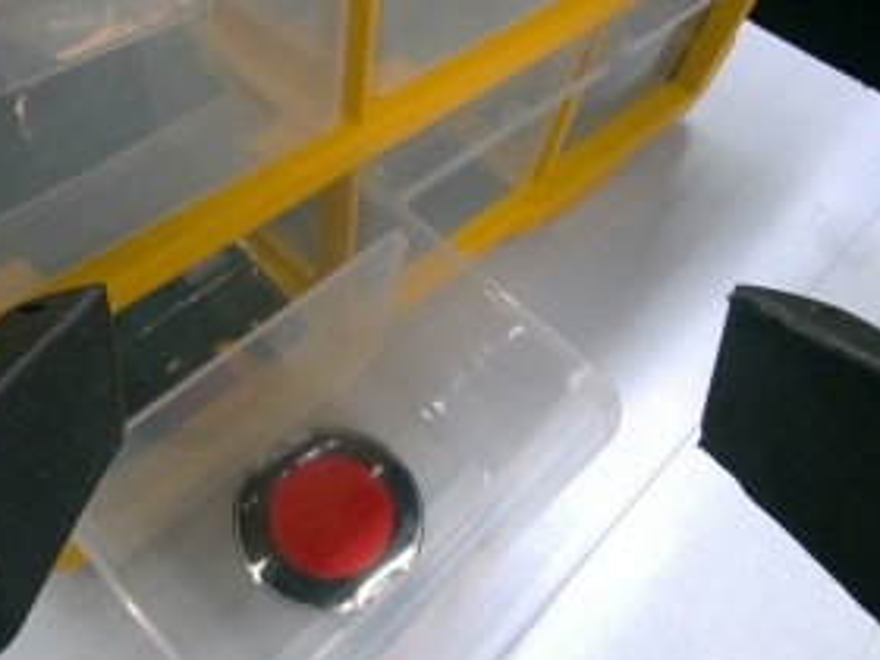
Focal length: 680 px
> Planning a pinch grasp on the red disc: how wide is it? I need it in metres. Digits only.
0.038
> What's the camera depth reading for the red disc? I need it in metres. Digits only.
0.221
